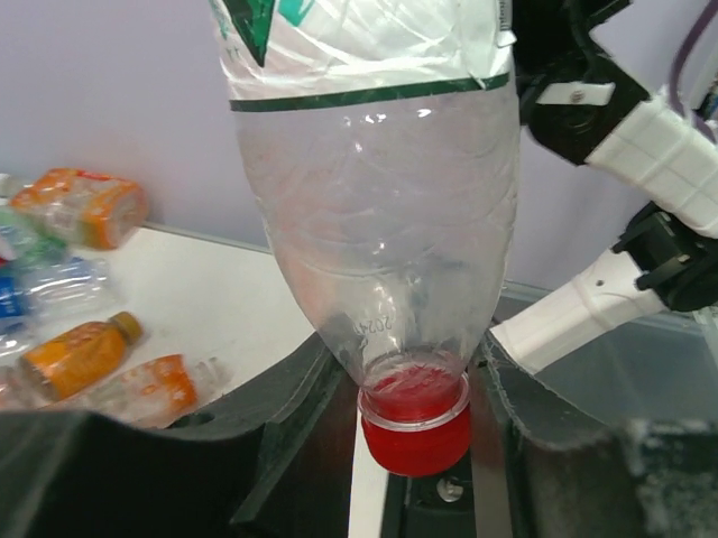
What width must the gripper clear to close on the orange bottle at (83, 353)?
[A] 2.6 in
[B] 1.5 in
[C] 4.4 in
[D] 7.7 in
A
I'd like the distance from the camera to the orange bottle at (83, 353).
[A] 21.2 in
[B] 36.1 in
A
